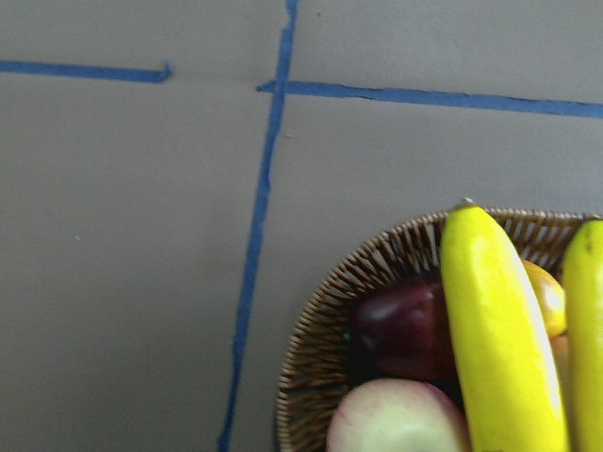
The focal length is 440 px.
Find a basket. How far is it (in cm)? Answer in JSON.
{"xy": [315, 380], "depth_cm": 27.2}
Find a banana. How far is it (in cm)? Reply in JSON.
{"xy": [503, 355], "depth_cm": 19.0}
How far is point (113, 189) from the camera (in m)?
0.331
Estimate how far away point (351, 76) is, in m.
0.316
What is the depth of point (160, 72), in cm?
33.5
